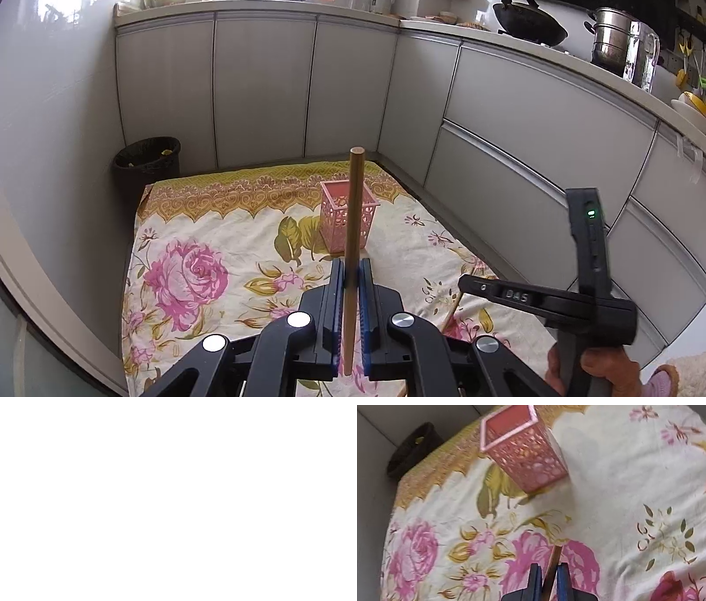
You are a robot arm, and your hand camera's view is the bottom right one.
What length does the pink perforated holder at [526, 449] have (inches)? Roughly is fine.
5 inches.
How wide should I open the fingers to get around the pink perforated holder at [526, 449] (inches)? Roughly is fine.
3 inches.
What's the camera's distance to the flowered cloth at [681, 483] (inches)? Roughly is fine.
10 inches.
